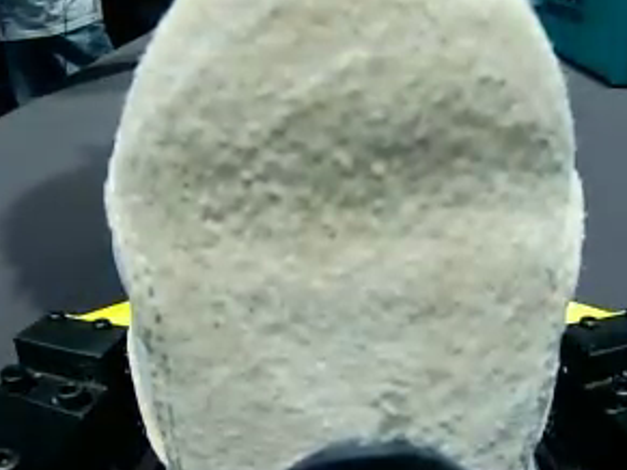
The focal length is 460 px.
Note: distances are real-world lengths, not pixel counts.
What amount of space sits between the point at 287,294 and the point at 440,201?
0.022 metres

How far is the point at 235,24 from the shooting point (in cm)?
5.1

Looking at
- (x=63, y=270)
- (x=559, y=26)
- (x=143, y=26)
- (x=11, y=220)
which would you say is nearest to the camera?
(x=63, y=270)

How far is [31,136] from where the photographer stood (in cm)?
32.7

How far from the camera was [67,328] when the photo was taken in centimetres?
8.4

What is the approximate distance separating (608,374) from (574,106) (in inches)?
13.10

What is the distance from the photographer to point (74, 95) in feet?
1.360

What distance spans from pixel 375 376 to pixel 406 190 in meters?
0.025

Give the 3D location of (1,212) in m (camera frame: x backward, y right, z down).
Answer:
(-0.229, -0.187, -0.002)

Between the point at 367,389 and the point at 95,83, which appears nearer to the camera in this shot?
the point at 367,389

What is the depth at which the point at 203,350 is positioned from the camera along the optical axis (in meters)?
0.061

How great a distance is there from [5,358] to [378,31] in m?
0.173

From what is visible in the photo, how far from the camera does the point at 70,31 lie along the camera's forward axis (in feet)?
4.129

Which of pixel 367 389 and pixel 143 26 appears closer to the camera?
pixel 367 389

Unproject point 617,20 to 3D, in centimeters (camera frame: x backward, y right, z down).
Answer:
(-33.1, 29.4, -19.1)

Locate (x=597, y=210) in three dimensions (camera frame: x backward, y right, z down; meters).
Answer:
(-0.202, 0.145, -0.006)

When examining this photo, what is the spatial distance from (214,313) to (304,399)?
17mm

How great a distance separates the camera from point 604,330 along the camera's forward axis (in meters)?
0.076

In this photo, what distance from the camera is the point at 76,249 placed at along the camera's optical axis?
20.3 cm

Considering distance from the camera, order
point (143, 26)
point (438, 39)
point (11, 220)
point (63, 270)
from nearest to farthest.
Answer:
1. point (438, 39)
2. point (63, 270)
3. point (11, 220)
4. point (143, 26)

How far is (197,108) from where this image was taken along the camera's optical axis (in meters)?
0.054

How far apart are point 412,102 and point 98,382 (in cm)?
7.0

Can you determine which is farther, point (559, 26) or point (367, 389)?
point (559, 26)
